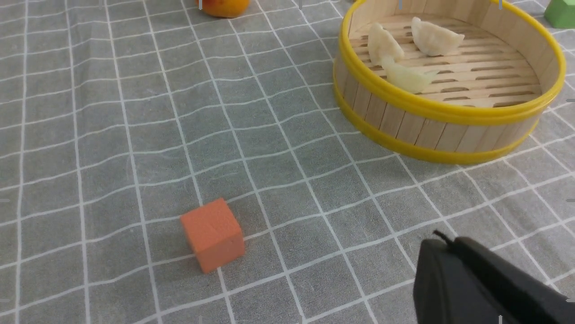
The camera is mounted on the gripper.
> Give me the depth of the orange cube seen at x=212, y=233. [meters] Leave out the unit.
0.299
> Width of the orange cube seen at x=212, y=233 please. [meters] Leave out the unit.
0.038
